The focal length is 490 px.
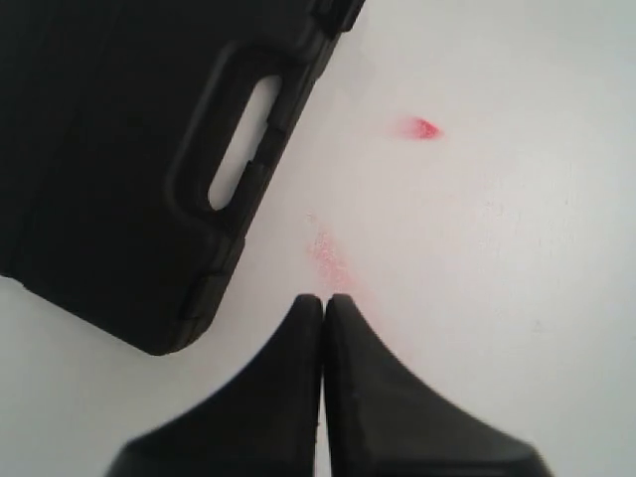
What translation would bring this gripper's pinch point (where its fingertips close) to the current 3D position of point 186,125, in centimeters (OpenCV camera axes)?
(-7.6, -8.6, 15.8)

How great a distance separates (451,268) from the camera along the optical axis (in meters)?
0.306

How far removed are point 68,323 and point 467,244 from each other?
0.271 meters

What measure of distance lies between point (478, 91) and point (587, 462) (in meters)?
0.233

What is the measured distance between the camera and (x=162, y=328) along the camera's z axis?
277 millimetres

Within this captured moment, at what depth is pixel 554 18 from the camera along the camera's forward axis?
302 mm

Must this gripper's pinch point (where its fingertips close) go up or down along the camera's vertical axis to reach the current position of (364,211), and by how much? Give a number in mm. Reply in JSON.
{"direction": "up", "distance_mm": 39}

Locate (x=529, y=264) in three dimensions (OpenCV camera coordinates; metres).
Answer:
(0.129, 0.028, 0.300)

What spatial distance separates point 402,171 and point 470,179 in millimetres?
42

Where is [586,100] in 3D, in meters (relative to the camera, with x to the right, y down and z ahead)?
(0.163, -0.071, 0.298)

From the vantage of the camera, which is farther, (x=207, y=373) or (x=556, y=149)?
(x=207, y=373)

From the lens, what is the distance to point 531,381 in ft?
0.980

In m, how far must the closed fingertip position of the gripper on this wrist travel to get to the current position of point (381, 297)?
0.195

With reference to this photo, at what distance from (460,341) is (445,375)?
23mm

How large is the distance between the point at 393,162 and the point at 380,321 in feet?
0.333

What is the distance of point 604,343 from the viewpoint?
294 millimetres

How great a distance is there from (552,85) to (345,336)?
0.269m

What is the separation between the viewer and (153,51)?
0.921ft

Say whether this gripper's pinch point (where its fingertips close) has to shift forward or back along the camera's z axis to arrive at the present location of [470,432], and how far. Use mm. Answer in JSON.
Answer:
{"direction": "back", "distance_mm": 59}

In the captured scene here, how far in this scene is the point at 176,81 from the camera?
279mm

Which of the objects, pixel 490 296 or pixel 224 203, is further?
pixel 224 203

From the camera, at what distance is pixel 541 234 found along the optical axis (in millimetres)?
300

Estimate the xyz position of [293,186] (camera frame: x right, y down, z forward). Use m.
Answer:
(-0.015, -0.021, 0.320)

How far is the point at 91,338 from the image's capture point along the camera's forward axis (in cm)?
33.5
